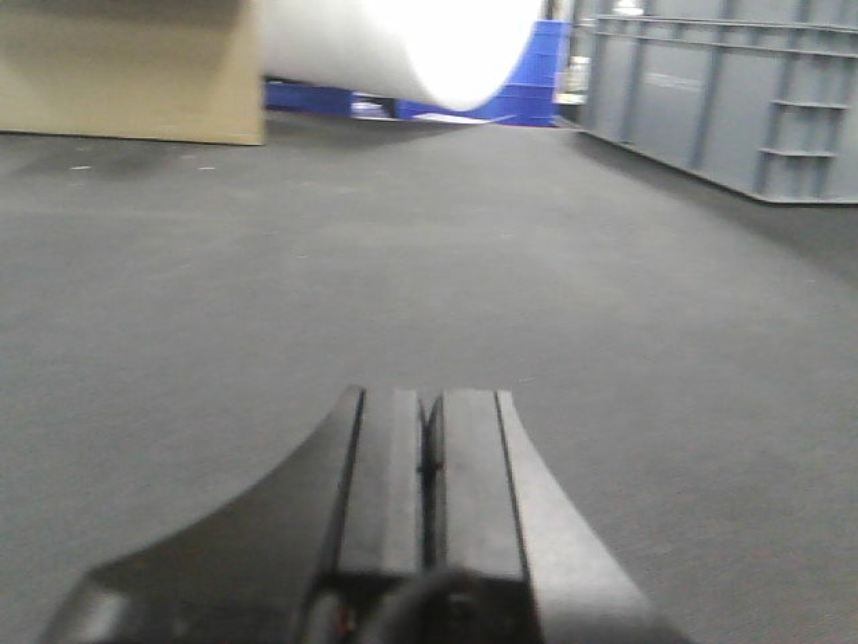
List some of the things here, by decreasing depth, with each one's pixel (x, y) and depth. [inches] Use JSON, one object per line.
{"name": "cardboard box", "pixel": [176, 70], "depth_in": 37.9}
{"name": "gray plastic crate", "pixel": [763, 112], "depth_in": 33.1}

